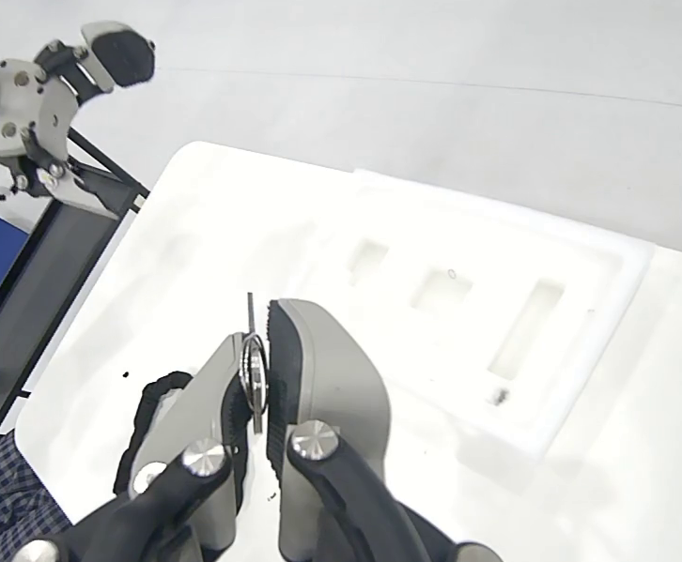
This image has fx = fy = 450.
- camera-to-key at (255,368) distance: 110 mm.
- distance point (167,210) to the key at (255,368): 687 mm.
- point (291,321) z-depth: 110 mm.
